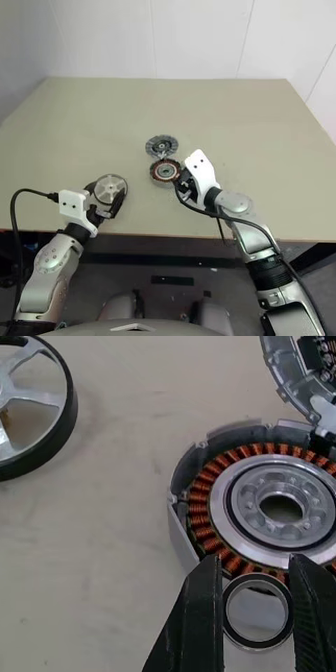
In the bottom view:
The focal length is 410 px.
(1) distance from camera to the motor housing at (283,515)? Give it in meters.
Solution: approximately 0.164 m
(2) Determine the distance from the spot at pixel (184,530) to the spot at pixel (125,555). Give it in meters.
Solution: approximately 0.036 m
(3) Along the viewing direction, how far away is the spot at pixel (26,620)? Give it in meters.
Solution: approximately 0.155 m
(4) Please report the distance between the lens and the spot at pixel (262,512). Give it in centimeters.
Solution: approximately 15.6 cm
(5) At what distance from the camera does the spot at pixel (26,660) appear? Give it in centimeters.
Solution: approximately 14.5 cm
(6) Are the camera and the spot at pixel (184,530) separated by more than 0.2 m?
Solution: no
